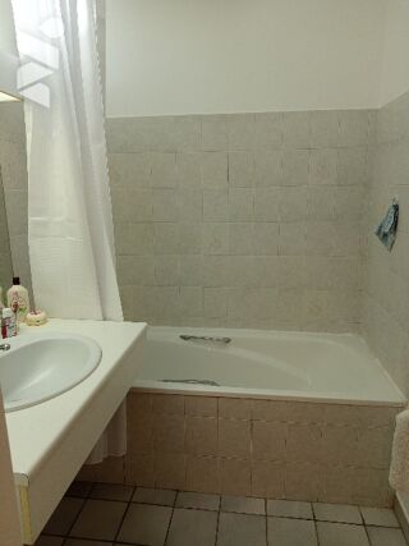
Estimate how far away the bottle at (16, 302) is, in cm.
156.5
